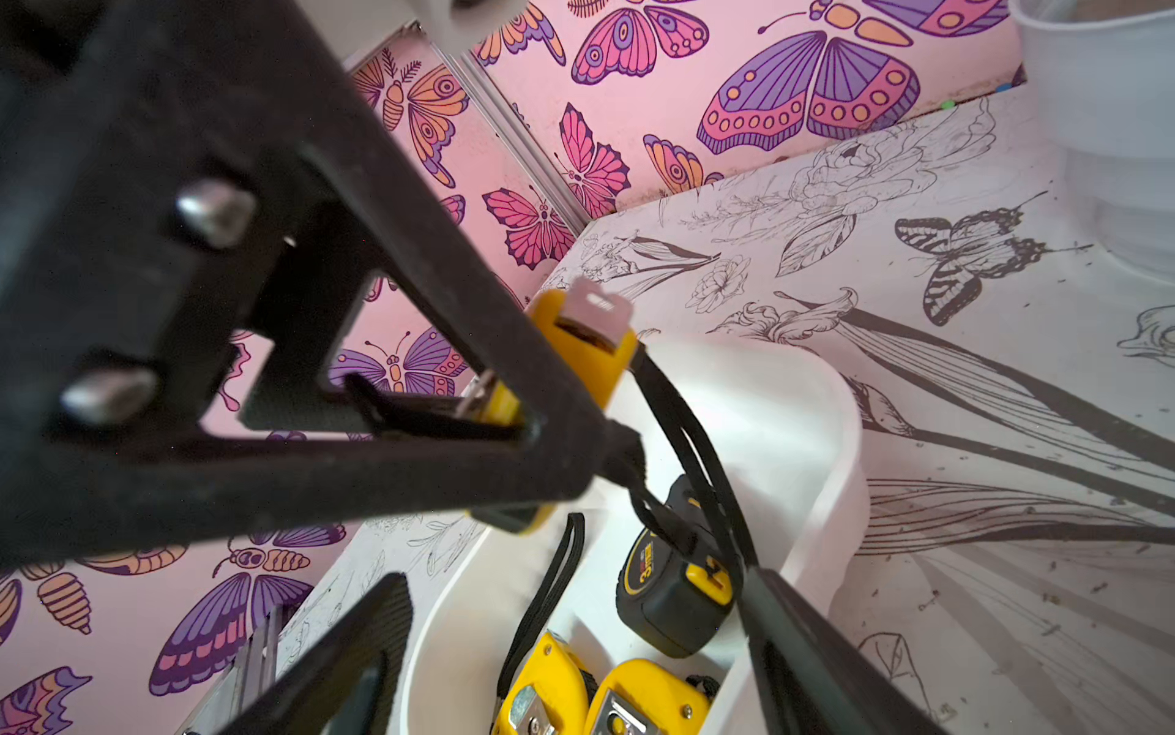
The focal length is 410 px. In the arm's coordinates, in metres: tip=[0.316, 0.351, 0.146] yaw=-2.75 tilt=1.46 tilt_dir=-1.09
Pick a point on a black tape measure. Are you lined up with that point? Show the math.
Black tape measure: pixel (675, 598)
Where the gripper would land if lowered straight down: (716, 701)
Error right in the picture ~ -0.016 m
Error up in the picture ~ 0.042 m
Picture right, in the arm's axes = (cos(yaw), sin(yaw)) = (cos(-2.75), sin(-2.75)) = (-0.924, -0.382)
Picture up, in the arm's axes = (-sin(yaw), cos(yaw)) = (0.382, -0.924)
Move = error right * picture right + error up * picture up = -0.016 * (-0.924, -0.382) + 0.042 * (0.382, -0.924) = (0.031, -0.033) m
Target = tip + move = (0.316, 0.351) + (0.031, -0.033) = (0.347, 0.318) m
Length of the move = sqrt(0.031**2 + (-0.033)**2) = 0.045 m
Lined up (within 0.02 m)? 0.045 >= 0.02, so no
